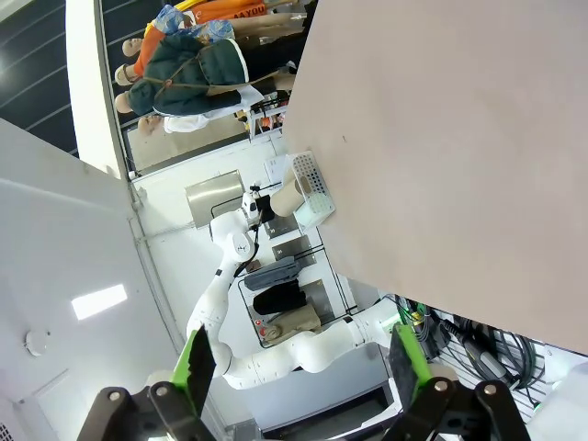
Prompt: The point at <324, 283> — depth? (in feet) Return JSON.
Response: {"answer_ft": 14.3}

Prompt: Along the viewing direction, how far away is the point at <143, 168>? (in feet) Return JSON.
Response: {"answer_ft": 13.6}

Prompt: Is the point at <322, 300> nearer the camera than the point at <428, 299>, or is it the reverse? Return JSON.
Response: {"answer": "point at <428, 299>"}

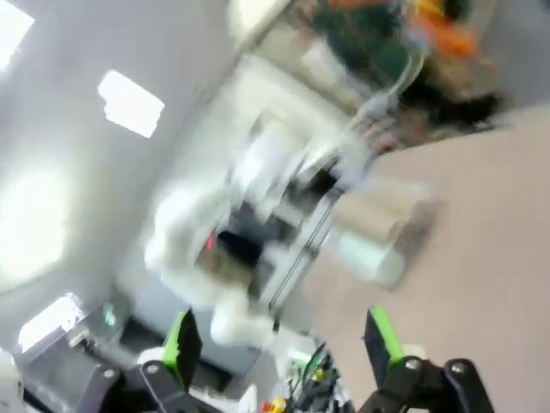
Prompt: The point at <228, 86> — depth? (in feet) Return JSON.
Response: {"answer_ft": 13.5}

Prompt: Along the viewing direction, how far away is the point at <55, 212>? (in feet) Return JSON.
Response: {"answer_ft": 7.0}

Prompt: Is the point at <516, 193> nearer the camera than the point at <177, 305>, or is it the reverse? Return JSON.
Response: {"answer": "point at <516, 193>"}

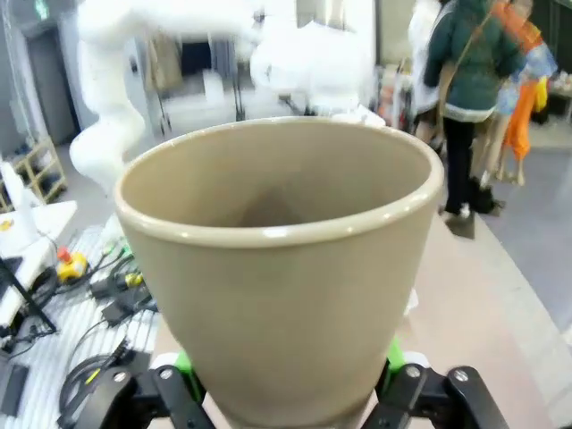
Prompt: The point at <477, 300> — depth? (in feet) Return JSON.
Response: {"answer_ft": 1.6}

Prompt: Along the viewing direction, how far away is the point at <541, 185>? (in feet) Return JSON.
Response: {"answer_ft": 7.4}

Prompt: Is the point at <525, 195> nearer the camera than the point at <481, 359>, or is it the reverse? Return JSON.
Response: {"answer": "point at <481, 359>"}

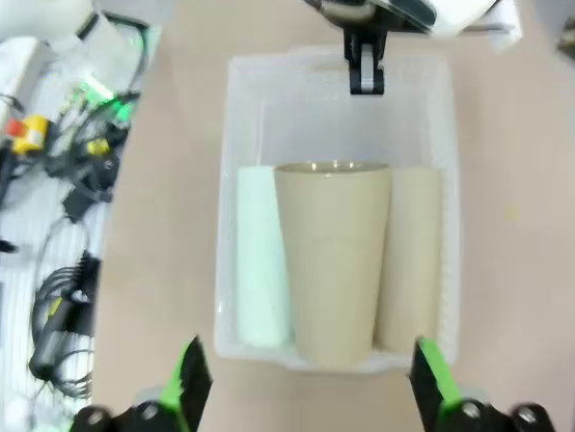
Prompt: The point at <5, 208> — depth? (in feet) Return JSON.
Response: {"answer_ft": 2.3}

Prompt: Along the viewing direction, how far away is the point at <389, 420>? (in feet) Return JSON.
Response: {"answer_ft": 1.1}

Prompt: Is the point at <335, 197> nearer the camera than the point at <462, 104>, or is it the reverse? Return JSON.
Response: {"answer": "point at <335, 197>"}

